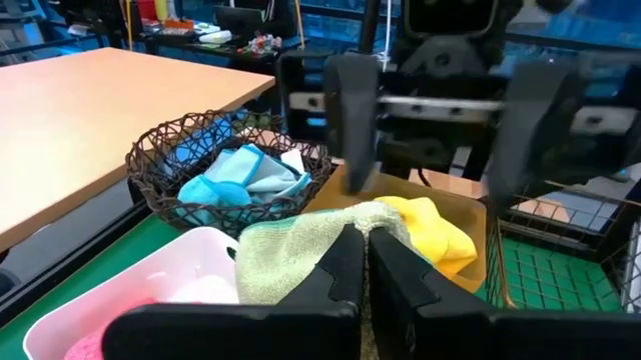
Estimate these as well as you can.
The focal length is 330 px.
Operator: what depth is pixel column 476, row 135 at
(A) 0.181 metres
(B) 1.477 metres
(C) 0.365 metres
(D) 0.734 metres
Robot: (A) 0.181 metres
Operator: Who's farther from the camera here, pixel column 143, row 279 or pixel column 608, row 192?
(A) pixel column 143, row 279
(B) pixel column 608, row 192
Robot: (B) pixel column 608, row 192
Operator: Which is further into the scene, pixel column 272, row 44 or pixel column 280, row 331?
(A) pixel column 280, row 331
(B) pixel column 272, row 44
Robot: (B) pixel column 272, row 44
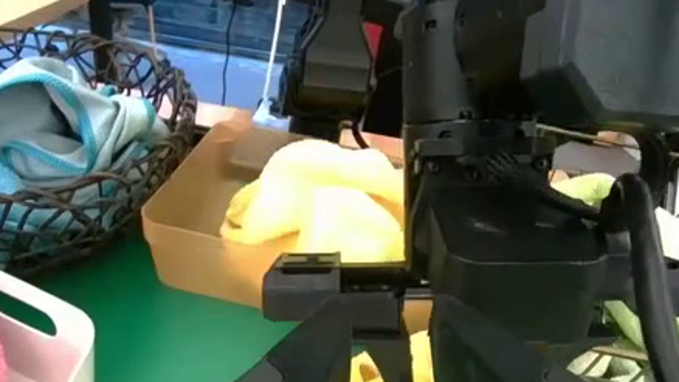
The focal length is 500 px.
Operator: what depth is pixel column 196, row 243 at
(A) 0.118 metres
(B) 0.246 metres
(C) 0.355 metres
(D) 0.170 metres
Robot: (C) 0.355 metres
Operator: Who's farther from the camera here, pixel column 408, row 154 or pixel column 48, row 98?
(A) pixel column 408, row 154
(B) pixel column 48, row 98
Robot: (B) pixel column 48, row 98
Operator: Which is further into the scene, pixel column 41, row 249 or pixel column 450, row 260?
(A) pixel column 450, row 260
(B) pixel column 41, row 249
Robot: (B) pixel column 41, row 249
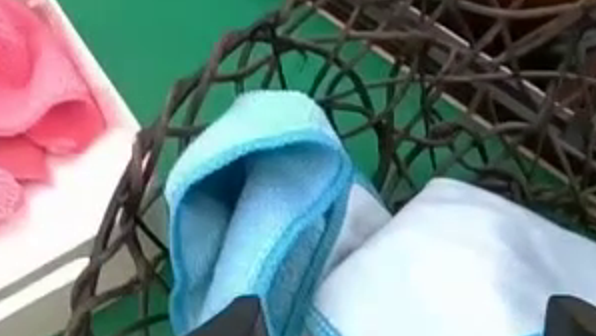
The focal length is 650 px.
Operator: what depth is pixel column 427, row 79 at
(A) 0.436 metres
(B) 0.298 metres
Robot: (B) 0.298 metres
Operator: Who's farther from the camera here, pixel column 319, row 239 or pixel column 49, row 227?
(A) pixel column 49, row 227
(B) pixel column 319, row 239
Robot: (A) pixel column 49, row 227
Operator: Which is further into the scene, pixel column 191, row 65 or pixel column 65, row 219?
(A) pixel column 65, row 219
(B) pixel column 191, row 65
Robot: (B) pixel column 191, row 65
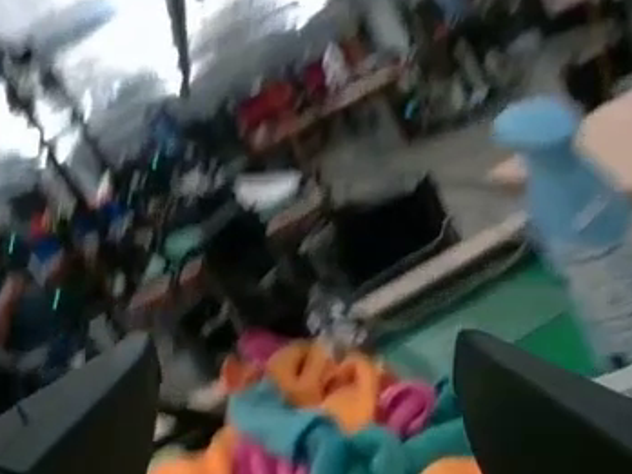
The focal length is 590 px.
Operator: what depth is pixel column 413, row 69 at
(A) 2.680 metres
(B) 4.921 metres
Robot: (B) 4.921 metres
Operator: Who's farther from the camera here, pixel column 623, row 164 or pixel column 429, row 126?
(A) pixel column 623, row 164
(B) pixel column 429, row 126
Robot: (B) pixel column 429, row 126
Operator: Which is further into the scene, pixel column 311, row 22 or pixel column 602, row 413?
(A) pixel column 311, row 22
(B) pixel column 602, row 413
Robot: (A) pixel column 311, row 22
